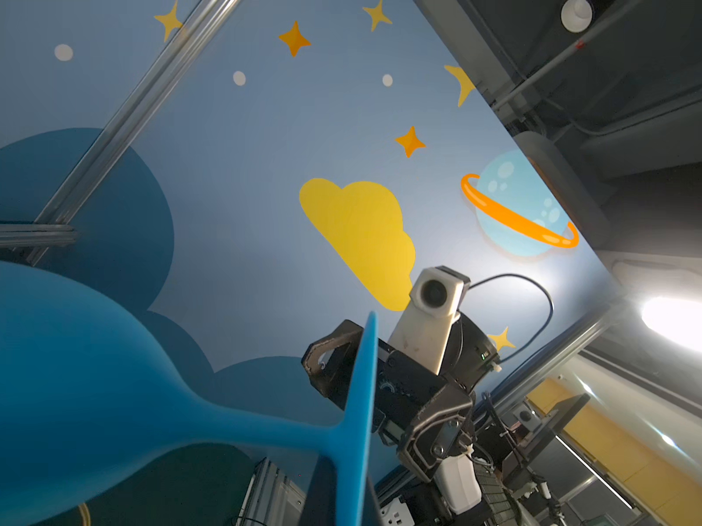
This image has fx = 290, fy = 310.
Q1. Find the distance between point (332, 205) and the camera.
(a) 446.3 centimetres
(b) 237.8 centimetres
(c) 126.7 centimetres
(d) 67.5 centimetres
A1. (d) 67.5 centimetres

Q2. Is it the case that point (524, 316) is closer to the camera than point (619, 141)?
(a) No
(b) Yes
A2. (b) Yes

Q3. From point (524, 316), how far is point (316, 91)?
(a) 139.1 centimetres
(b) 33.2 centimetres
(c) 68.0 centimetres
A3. (c) 68.0 centimetres

